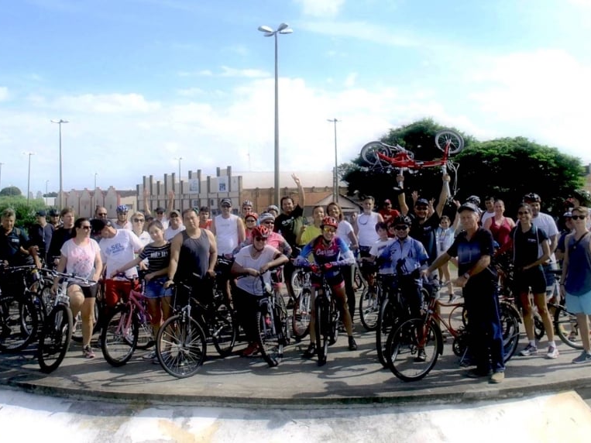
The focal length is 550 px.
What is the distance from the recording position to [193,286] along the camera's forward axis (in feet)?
22.2

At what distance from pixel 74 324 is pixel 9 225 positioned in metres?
2.63

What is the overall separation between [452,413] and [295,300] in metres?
2.89

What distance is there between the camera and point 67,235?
28.6 feet

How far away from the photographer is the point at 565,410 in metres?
5.27

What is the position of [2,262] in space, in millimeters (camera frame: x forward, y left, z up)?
(7585, 3976, -563)

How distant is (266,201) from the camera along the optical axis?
207 feet

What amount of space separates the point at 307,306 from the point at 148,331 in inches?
83.1

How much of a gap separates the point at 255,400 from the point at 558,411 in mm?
2939

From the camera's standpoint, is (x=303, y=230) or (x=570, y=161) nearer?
(x=303, y=230)

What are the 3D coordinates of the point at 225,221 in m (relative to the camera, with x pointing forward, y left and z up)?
(8.79, 1.12, -0.01)

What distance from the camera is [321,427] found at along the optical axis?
16.4 ft

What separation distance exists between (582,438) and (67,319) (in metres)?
5.42

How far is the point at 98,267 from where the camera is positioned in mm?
6908

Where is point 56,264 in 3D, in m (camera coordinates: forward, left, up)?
(9.13, 3.92, -0.71)

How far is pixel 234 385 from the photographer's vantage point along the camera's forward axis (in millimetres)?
5759

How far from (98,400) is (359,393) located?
263 centimetres

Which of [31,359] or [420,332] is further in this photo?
[31,359]

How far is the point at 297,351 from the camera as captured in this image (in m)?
7.17

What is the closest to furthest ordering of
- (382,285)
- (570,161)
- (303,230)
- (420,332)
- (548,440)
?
(548,440) → (420,332) → (382,285) → (303,230) → (570,161)

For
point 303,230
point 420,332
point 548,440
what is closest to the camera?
point 548,440

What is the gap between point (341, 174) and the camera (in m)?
52.2
